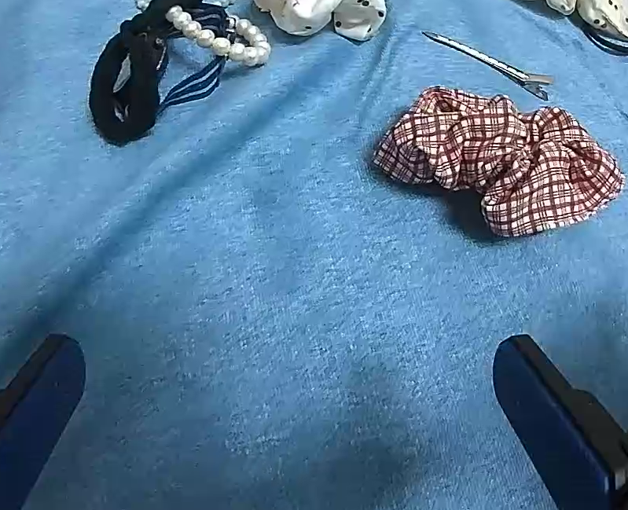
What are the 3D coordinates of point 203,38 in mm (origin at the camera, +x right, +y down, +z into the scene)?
(-53, -105, 214)

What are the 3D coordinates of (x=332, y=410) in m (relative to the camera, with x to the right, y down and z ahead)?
(0.007, 0.055, 0.163)

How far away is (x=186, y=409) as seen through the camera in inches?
6.22

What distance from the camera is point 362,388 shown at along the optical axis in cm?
16.8

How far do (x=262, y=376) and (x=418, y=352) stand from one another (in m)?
0.06

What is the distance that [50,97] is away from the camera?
0.719ft

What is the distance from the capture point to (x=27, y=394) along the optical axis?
0.08 metres

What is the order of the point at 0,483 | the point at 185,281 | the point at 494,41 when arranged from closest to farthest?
the point at 0,483 → the point at 185,281 → the point at 494,41

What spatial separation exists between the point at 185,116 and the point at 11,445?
0.595ft

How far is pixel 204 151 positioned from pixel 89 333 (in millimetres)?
93

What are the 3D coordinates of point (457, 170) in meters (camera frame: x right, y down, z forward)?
(0.058, -0.033, 0.189)

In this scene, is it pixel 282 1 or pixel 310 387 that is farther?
pixel 282 1

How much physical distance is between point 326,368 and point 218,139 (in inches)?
4.38

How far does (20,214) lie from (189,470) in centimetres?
13.2

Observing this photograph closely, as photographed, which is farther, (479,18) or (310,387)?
(479,18)

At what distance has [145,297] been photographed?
0.18 m

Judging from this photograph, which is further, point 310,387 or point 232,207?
point 232,207

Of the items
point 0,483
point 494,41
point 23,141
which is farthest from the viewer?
point 494,41

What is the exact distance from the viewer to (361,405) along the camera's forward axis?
6.50 inches

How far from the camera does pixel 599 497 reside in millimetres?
64

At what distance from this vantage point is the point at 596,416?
7.7cm

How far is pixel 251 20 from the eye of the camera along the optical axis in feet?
0.85

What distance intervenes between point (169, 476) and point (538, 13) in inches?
14.18
